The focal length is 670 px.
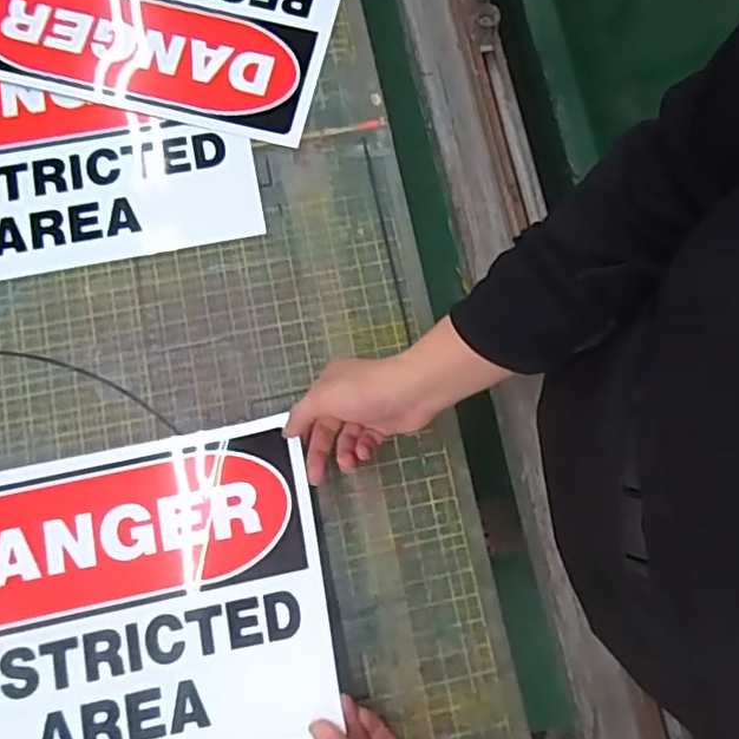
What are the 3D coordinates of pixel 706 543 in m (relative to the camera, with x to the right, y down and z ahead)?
(0.253, 0.130, 0.492)

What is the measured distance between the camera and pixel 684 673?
0.46 m

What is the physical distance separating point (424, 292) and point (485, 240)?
0.07 metres

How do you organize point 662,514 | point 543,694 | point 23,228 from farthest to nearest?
point 543,694 → point 23,228 → point 662,514

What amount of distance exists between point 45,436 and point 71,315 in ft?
0.35

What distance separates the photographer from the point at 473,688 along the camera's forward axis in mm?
538

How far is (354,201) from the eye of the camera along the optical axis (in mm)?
626

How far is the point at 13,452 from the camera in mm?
577

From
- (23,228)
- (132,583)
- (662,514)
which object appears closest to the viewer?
(662,514)

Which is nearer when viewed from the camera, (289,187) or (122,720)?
(122,720)

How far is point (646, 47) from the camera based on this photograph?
1.73 metres

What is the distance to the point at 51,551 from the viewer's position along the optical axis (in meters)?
0.56

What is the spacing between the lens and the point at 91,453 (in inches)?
22.67

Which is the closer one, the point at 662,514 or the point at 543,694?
the point at 662,514

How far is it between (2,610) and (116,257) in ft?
1.01

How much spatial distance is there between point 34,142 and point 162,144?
0.12 metres

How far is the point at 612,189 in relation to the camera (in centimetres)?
40.0

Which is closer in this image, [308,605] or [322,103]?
[308,605]

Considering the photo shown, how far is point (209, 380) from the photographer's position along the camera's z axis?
58.9cm

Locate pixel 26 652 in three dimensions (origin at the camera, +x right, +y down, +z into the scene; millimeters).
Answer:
(-272, 225, 547)

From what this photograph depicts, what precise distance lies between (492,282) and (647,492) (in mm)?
205

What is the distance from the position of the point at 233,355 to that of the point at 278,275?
0.275 feet

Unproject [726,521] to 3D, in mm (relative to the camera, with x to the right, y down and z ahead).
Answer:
(268, 113, 492)
